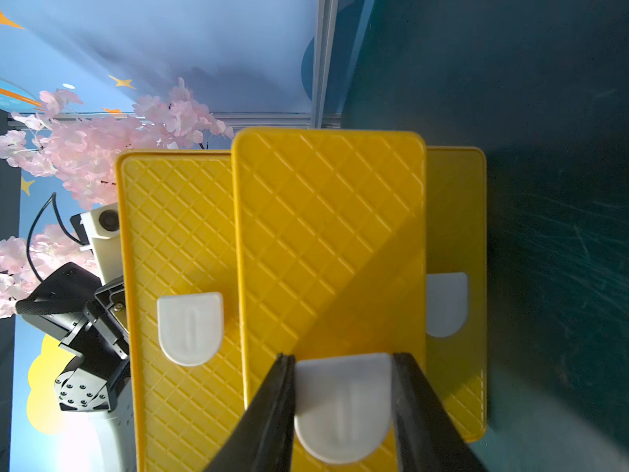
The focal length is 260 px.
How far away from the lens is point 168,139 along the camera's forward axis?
1.756ft

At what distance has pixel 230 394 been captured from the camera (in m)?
0.164

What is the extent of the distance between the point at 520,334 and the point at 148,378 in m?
0.217

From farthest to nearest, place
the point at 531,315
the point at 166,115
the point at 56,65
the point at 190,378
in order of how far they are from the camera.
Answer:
the point at 56,65 > the point at 166,115 > the point at 190,378 > the point at 531,315

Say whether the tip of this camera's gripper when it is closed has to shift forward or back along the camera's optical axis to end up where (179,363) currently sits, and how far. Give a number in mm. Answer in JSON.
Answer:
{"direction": "forward", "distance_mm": 52}

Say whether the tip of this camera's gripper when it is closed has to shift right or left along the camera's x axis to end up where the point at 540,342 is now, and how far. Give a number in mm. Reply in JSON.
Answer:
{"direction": "right", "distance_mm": 107}

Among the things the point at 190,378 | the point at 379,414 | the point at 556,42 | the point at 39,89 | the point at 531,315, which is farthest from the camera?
the point at 39,89

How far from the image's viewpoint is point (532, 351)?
138 millimetres

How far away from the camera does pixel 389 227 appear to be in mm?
105

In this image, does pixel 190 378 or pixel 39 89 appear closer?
pixel 190 378

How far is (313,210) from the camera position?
101mm

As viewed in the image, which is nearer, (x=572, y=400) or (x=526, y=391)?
(x=572, y=400)

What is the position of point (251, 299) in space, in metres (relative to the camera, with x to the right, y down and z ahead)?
(-0.023, 0.021, 0.101)

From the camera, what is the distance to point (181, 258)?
0.158 m

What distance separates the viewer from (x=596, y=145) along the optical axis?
0.100 meters

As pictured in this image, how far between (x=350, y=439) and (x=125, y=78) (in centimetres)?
82.7

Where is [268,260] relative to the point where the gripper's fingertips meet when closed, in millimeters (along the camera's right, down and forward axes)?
(-29, -39, 5)

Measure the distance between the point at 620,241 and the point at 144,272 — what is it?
225 mm

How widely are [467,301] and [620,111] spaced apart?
0.331 ft

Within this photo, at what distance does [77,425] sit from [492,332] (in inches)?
21.71

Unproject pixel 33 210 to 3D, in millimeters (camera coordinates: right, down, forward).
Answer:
(-818, -72, 834)

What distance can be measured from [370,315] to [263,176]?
0.066m

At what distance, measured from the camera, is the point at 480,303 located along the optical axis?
0.515ft

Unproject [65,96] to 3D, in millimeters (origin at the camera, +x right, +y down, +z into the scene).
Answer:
(-448, -235, 501)

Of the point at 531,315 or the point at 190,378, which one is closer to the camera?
the point at 531,315

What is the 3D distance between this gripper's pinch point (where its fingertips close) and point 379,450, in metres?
0.040

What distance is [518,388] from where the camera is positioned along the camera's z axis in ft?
0.493
